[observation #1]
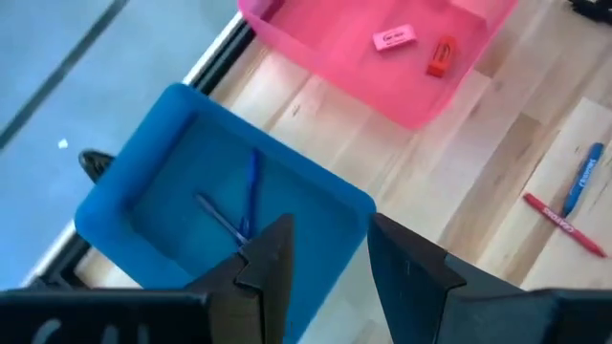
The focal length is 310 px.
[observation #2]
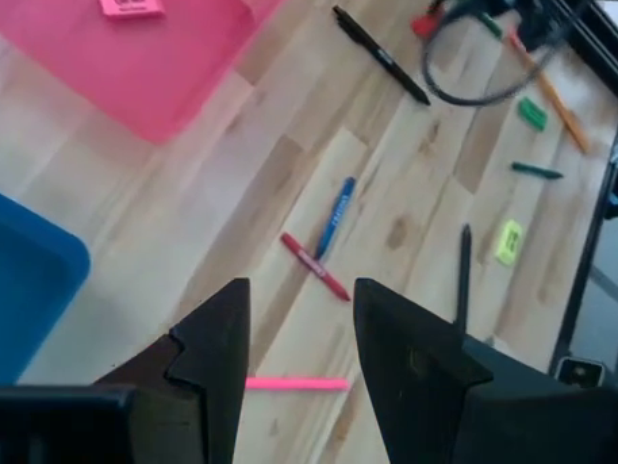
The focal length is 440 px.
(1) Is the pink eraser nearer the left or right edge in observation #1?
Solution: Right
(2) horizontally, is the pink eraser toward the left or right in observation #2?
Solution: Left
